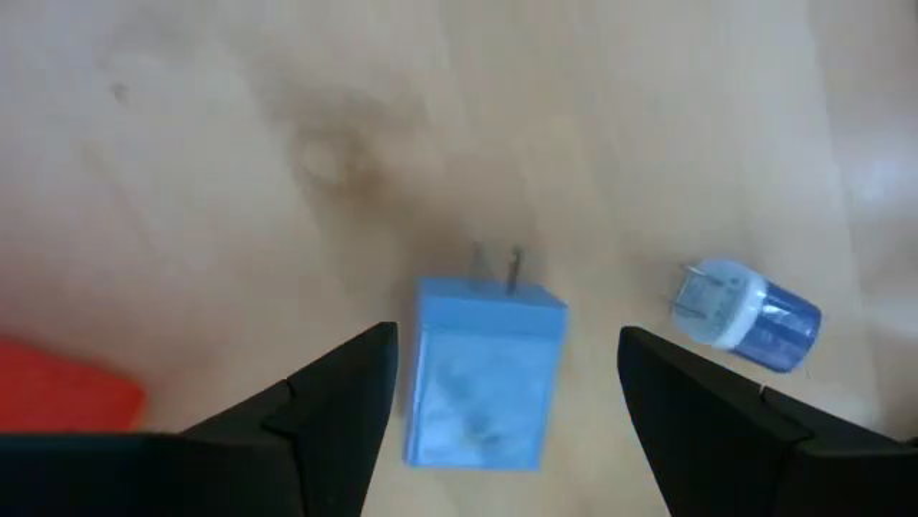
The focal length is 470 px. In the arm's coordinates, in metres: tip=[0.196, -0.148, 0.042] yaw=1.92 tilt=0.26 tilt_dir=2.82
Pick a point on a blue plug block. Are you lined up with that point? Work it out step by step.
Blue plug block: pixel (482, 375)
Where the gripper would land: (485, 319)
Gap right in the image ≈ -0.001 m
Gap up in the image ≈ -0.017 m
Image right, in the arm's axes = (cos(yaw), sin(yaw)) = (cos(1.92), sin(1.92)) = (-0.342, 0.940)
Image up, in the arm's axes = (-sin(yaw), cos(yaw)) = (-0.940, -0.342)
Move = gap right × image right + gap up × image up = -0.001 × (-0.342, 0.940) + (-0.017) × (-0.940, -0.342) = (0.016, 0.005) m
Goal = tip + move = (0.196, -0.148) + (0.016, 0.005) = (0.212, -0.143) m
Length of the move = √(0.016² + 0.005²) = 0.017 m
Lined up (within 0.02 m)? 0.017 < 0.02, so yes
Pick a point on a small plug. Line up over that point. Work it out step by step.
Small plug: pixel (746, 310)
Where the gripper would land: (485, 319)
Gap right in the image ≈ 0.089 m
Gap up in the image ≈ -0.002 m
Image right, in the arm's axes = (cos(yaw), sin(yaw)) = (cos(1.92), sin(1.92)) = (-0.342, 0.940)
Image up, in the arm's axes = (-sin(yaw), cos(yaw)) = (-0.940, -0.342)
Move = gap right × image right + gap up × image up = 0.089 × (-0.342, 0.940) + (-0.002) × (-0.940, -0.342) = (-0.029, 0.084) m
Goal = tip + move = (0.196, -0.148) + (-0.029, 0.084) = (0.167, -0.064) m
Length of the move = √((-0.029)² + 0.084²) = 0.089 m
Lined up to begin with (within 0.02 m)? 0.089 ≥ 0.02, so no
